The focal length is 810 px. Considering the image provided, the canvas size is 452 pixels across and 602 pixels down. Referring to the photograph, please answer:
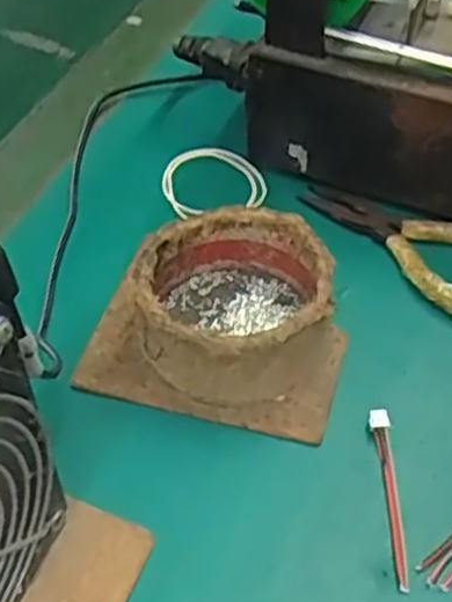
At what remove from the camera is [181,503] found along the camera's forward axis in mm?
305

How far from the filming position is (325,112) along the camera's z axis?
40.5 cm

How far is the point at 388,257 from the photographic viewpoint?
0.400 meters

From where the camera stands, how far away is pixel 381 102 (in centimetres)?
38.6

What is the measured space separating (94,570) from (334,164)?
9.46 inches

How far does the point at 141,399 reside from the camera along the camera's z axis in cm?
34.2

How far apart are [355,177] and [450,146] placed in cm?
5.5

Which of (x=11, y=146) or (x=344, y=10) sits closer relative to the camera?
(x=344, y=10)

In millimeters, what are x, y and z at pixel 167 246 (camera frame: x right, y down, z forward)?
(-25, -24, 358)

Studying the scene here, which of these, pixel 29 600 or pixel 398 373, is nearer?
pixel 29 600

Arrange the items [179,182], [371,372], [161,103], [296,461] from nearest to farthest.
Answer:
[296,461] → [371,372] → [179,182] → [161,103]

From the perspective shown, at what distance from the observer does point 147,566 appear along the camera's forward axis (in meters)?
0.289

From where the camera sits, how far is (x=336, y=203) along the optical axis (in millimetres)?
422

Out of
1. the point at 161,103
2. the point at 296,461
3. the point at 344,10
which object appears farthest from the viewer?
the point at 161,103

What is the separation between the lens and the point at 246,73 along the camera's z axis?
41.6 centimetres

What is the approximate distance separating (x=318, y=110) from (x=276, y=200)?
5.3cm

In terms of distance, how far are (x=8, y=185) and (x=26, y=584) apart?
0.231m

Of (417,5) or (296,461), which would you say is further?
(417,5)

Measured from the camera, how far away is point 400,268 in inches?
15.53

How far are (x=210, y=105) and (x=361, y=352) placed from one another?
0.661ft

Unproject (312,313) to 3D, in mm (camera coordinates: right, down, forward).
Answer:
(35, 5, 322)

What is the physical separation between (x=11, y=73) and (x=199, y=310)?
248 millimetres

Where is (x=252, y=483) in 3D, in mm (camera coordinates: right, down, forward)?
(10, 72, 314)
